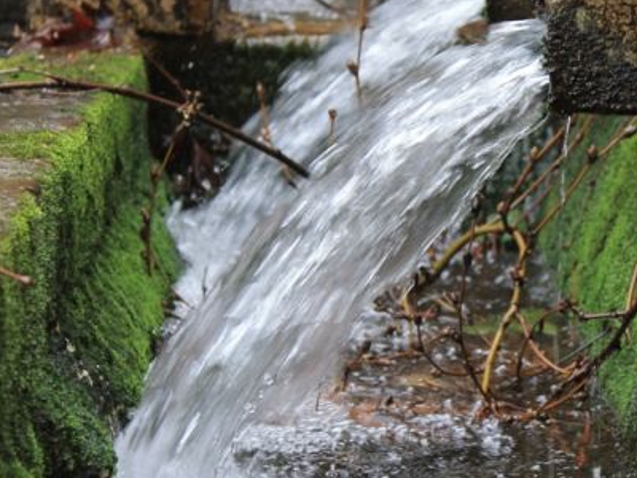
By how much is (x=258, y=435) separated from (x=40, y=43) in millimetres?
2236

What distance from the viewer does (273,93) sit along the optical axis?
6409 millimetres

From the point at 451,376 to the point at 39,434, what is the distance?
5.19 feet

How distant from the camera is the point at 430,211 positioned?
4318 mm

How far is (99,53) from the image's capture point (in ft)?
19.4

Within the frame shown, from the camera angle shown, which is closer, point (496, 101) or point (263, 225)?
point (496, 101)

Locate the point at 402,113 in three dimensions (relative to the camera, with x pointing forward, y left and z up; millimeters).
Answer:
(4760, -242, 362)

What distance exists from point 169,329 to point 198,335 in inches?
14.7

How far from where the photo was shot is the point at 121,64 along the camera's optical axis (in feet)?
18.7

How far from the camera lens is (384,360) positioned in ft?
15.9

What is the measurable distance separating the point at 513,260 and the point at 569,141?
19.1 inches

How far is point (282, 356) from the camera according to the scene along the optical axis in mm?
4399

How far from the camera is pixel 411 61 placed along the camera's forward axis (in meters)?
5.58

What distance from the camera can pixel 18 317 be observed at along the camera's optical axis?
323cm

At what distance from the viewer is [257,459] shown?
4.09 m

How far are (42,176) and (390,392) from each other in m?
1.27

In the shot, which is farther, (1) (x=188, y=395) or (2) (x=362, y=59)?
(2) (x=362, y=59)

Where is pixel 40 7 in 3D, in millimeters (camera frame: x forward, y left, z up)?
(6125, 1019, 852)

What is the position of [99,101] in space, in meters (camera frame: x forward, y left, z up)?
(5.00, 0.66, 0.41)

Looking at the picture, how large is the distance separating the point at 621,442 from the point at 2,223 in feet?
5.64

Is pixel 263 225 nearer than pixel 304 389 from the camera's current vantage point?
No
